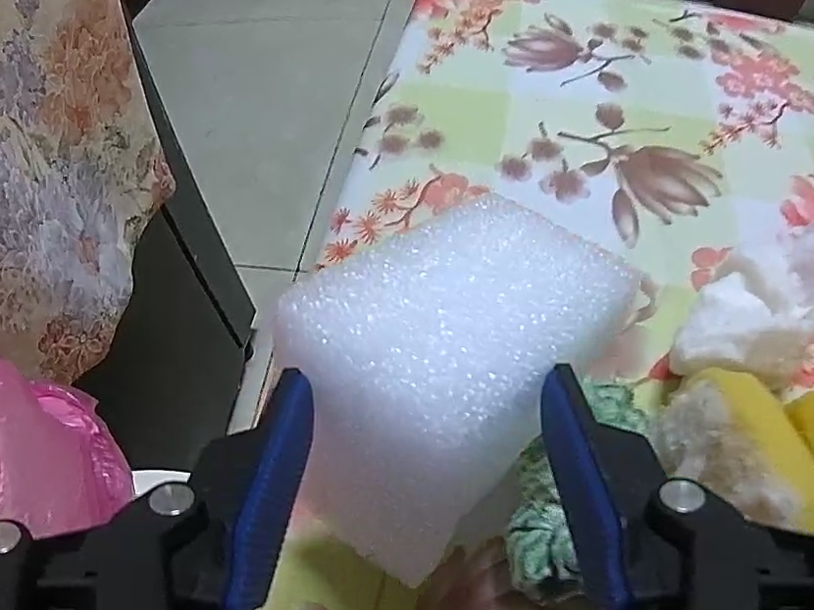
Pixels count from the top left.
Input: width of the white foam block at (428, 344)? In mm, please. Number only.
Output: 57
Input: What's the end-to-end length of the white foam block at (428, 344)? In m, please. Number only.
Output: 0.094
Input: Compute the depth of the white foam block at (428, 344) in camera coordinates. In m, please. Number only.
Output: 0.119
